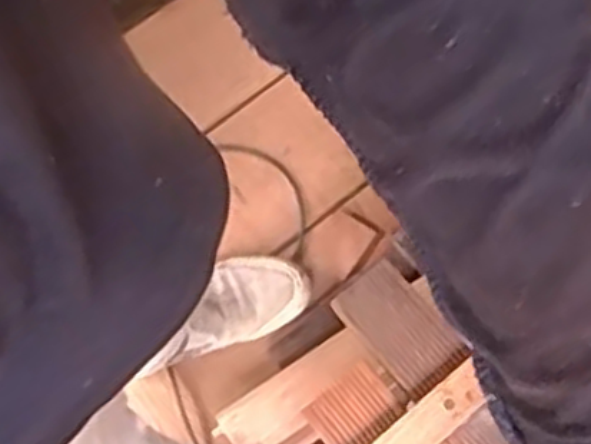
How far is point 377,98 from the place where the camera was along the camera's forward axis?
24.8 centimetres

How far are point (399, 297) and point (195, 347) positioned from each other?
1.481 ft

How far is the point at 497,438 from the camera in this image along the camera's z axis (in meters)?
0.762

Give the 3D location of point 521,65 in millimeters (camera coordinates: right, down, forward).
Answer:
(57, -39, 230)

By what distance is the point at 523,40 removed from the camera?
230 mm

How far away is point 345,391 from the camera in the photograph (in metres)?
0.808

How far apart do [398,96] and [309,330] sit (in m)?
0.970

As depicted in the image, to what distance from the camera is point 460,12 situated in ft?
0.753

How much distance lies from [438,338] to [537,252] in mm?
574

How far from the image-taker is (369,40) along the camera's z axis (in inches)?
9.50

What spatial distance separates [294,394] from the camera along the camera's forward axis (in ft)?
3.748

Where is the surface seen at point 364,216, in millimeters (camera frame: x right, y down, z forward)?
(98, -6, 1291)

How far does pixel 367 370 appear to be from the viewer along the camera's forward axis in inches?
31.81

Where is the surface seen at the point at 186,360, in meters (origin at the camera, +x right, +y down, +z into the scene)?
(-0.135, 0.179, 1.255)

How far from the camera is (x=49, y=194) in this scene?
0.354 metres
